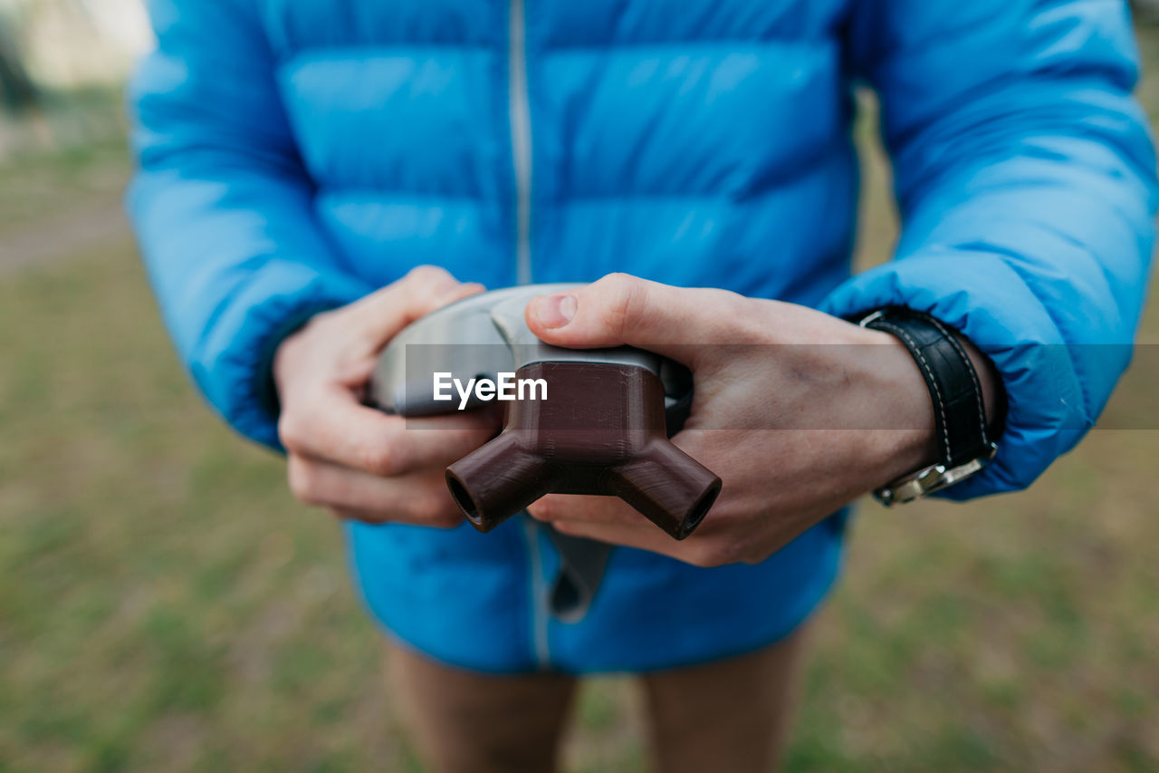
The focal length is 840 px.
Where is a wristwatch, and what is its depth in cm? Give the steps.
Location: (946, 401)
Edge pixels: (925, 314), (953, 483)
Size in pixels = √((953 − 925)² + (483 − 314)²) = 171 px
Real size ≈ 6.3 cm
Distance from the camera = focal length × real size / size in pixels = 840 × 6.3 / 171 = 30.9 cm
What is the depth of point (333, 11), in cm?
39.7
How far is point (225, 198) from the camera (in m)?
0.438
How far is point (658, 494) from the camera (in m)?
0.251
